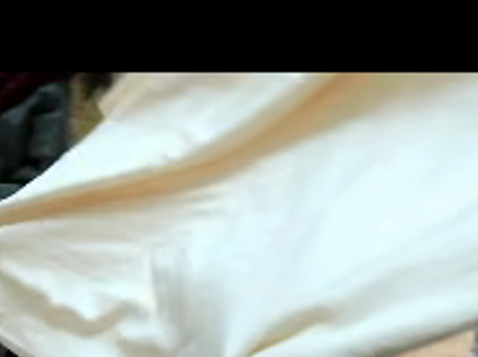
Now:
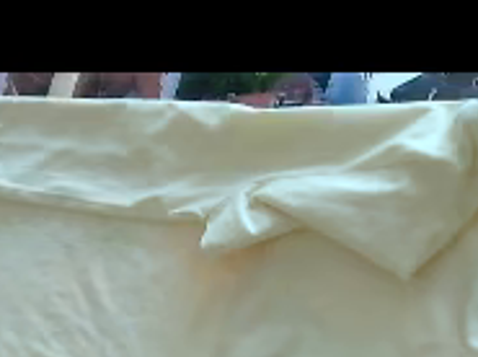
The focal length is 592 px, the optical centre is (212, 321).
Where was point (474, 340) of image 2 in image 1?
out of view
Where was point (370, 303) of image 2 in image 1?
out of view
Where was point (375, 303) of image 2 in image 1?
out of view
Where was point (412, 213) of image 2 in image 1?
out of view
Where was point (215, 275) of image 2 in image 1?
out of view
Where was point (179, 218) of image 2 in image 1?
out of view
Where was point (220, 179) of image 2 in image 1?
out of view
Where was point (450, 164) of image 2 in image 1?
out of view
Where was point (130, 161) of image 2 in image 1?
out of view
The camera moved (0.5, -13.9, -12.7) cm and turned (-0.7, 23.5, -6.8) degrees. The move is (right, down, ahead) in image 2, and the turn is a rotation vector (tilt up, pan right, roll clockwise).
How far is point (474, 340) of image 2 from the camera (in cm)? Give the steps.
Match in image 1: out of view, so can't triangulate
Depth ~ 41.2 cm
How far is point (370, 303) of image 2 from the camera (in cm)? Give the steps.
Match in image 1: out of view, so can't triangulate
Depth ~ 44.8 cm
